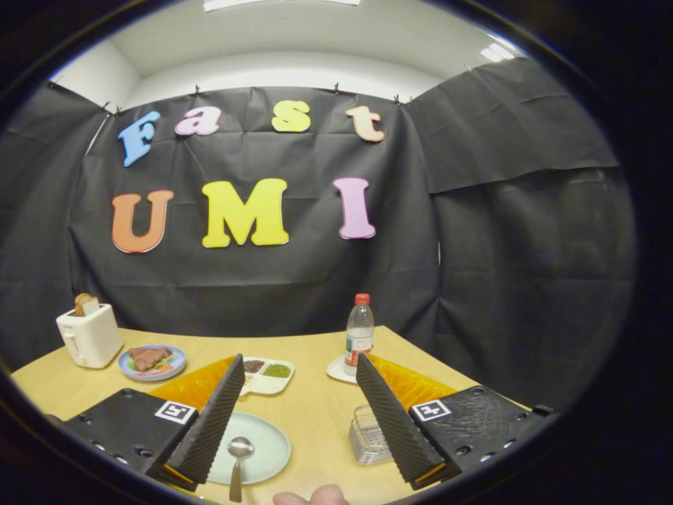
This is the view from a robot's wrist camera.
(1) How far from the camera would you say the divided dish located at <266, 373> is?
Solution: It's about 44.5 cm away.
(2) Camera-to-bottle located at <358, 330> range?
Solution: Estimated at 46.3 cm.
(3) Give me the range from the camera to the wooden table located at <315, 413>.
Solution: Depth: 31.8 cm.
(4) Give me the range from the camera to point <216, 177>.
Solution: Point <216, 177> sits about 82.1 cm away.
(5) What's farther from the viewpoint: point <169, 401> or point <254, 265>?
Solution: That would be point <254, 265>.
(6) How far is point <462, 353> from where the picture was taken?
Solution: About 83.2 cm.
